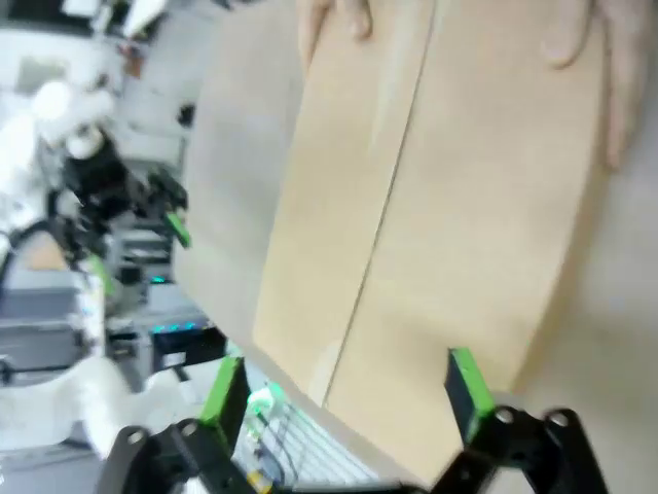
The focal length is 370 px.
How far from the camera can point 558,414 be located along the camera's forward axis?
9.0cm

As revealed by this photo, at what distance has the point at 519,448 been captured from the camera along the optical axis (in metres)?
0.089

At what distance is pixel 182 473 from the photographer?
93 mm

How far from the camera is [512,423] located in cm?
9.6

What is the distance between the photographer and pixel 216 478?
0.258 ft

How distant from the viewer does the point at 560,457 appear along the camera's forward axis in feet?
0.251

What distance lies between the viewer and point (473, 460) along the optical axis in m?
0.080

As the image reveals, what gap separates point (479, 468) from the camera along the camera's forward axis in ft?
0.255

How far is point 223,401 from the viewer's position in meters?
0.115
